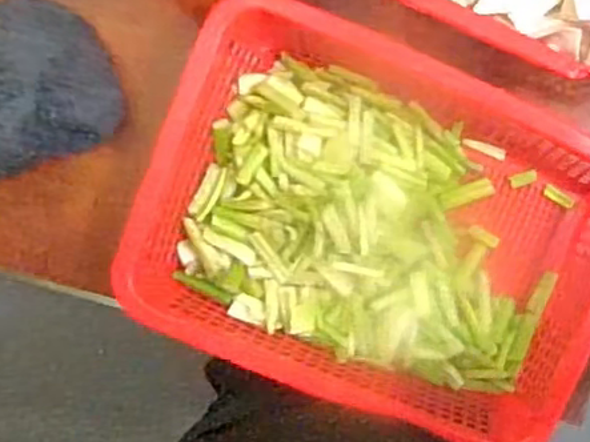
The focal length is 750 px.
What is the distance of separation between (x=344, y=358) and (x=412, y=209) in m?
0.136

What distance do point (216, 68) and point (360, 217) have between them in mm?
152

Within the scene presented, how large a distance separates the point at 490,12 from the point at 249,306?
30.2 cm

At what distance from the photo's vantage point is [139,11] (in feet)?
2.249

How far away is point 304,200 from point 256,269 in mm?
69

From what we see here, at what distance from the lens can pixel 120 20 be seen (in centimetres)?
69.8

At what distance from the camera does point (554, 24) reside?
1.903 feet

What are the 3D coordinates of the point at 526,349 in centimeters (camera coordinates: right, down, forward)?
(20.0, 11.2, 62.9)

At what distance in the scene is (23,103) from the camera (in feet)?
2.167

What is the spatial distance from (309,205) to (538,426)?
0.842 feet

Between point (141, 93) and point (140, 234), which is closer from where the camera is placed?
point (140, 234)

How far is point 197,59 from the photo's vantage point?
587mm

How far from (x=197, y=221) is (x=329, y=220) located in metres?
0.104

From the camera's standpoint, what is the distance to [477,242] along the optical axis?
63.1 cm

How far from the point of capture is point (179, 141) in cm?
60.0

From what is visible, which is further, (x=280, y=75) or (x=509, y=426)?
(x=280, y=75)

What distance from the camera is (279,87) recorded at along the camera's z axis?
62.7 cm

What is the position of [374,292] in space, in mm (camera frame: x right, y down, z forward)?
(66, 59, 619)

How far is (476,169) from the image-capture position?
0.627 meters

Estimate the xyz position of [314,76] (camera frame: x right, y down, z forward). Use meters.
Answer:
(0.020, -0.115, 0.637)

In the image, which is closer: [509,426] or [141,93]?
[509,426]
